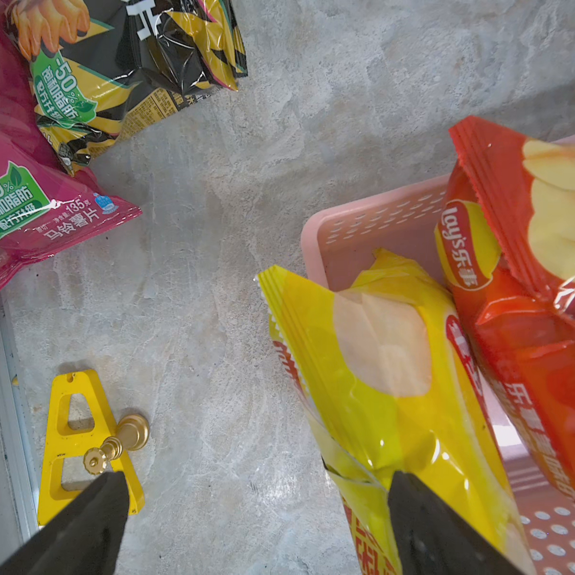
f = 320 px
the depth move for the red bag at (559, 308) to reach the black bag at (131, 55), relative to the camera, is farther
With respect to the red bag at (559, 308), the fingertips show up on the left side of the frame.
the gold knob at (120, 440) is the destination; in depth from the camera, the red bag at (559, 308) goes farther
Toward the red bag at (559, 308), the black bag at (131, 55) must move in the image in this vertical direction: down.
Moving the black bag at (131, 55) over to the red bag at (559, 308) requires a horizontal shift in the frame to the right.
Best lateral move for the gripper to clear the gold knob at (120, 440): right.
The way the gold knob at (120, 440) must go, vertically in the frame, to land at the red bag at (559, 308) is up.
